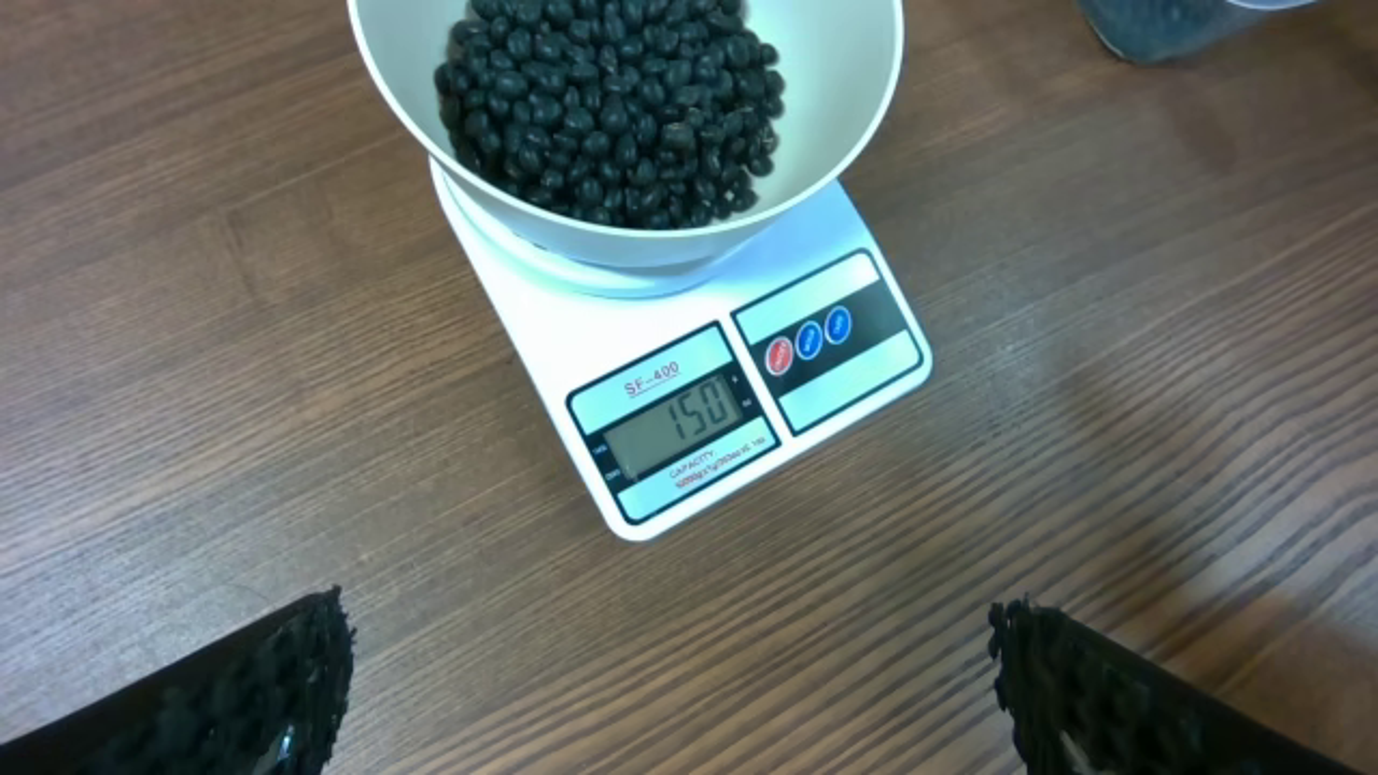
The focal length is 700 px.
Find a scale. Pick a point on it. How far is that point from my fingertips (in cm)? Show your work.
Where the fingertips would meet: at (684, 636), depth: about 9.5 cm
Scale: at (711, 364), depth: about 27.3 cm
Ahead = object depth - fingertip depth = 27.3 - 9.5 = 17.8 cm
Right of the fingertips: about 0.9 cm
Down from the fingertips: about -4.3 cm
Total distance = sqrt(ahead^2 + right^2 + down^2) = sqrt(17.8^2 + 0.9^2 + (-4.3)^2) = 18.3 cm
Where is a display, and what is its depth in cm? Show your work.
Pixel: (700, 410)
Edge pixels: (617, 458), (732, 396)
Apparent span = sqrt((732 - 617)^2 + (458 - 396)^2) = 131 px
Physical span: about 5.1 cm
Distance from the camera = focal length * physical span / apparent span = 700 * 5.1 / 131 = 27.3 cm
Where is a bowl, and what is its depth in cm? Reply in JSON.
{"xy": [834, 35], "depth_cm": 25.2}
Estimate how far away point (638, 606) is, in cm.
26.9
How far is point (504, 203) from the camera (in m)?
0.189
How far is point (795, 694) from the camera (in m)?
0.271
